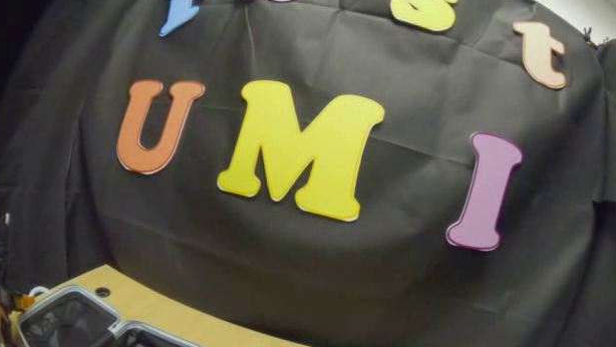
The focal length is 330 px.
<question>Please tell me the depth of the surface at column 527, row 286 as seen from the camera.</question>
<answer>About 0.678 m.</answer>
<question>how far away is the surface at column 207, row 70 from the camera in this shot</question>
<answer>About 0.877 m.</answer>
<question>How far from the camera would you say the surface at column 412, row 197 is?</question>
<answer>About 0.694 m.</answer>
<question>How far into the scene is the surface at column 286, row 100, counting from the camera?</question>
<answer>About 0.783 m.</answer>
